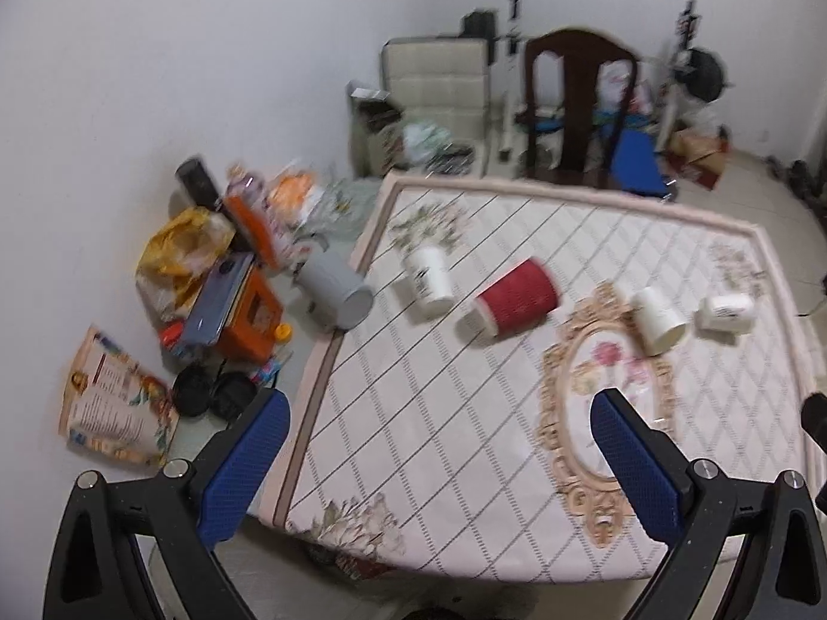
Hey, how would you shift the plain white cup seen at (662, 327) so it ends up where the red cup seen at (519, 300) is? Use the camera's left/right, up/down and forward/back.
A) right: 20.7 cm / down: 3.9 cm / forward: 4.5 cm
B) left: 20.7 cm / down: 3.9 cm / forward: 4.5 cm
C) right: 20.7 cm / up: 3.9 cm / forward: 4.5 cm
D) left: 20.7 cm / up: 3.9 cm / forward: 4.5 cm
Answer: D
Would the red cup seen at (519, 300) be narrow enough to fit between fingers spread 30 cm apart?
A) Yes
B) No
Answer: A
